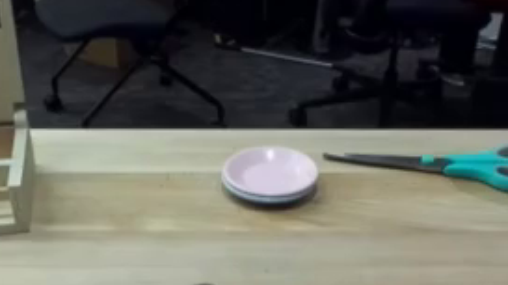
Question: Estimate the actual length of the small round pink dish. In millimetres, please. Format: JSON
Answer: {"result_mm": 80}

Question: Depth to the small round pink dish, please. In millimetres, please. Format: JSON
Answer: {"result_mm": 589}

